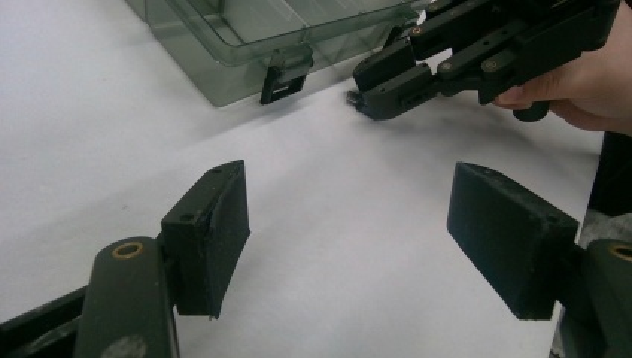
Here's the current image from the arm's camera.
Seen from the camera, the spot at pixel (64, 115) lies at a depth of 0.136 m.
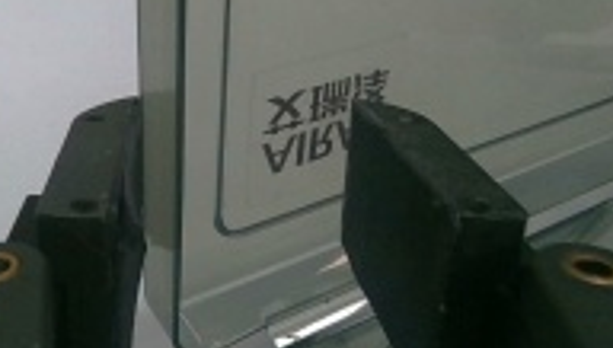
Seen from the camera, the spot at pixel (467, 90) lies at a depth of 0.136 m.
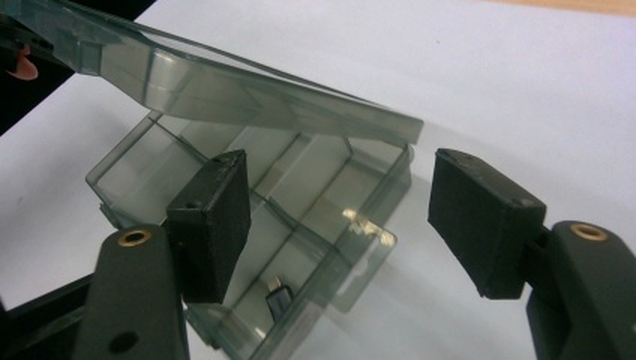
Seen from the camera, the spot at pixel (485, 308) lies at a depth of 0.154 m.
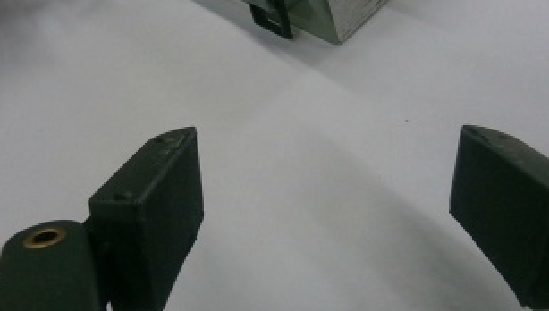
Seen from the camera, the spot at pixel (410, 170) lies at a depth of 0.141 m.
